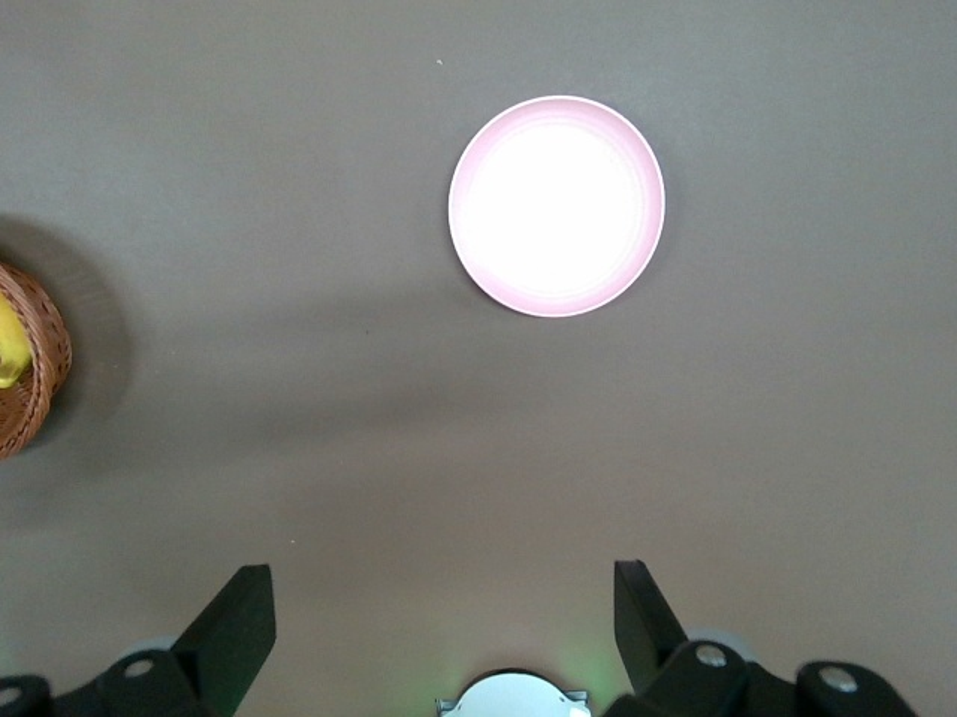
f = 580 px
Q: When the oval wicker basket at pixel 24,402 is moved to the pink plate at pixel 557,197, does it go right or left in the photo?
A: right
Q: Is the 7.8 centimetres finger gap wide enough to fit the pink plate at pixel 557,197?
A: no
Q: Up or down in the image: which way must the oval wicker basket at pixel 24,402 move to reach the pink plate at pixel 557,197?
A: up
